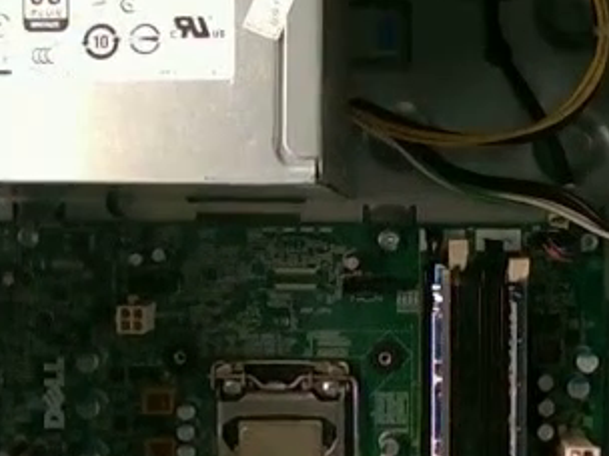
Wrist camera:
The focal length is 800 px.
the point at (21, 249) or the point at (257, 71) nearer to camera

point at (257, 71)

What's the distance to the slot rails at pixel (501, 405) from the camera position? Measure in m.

0.270

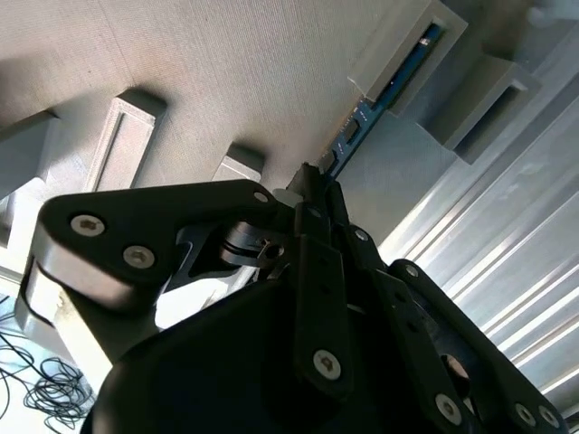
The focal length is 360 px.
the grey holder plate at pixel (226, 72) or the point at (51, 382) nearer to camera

grey holder plate at pixel (226, 72)

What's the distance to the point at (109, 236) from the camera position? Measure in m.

0.076

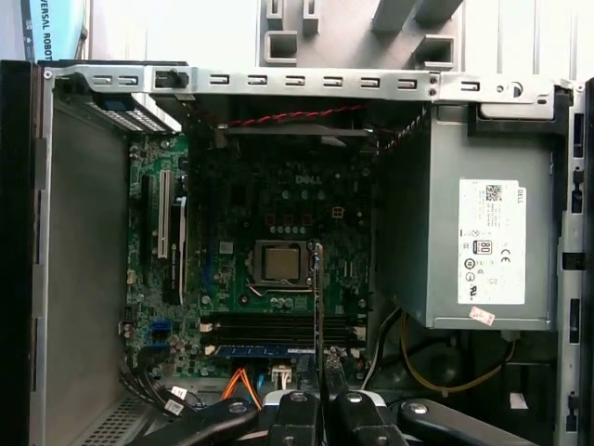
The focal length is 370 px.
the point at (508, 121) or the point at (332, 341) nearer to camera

point at (508, 121)

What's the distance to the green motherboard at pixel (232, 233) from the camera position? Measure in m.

0.370

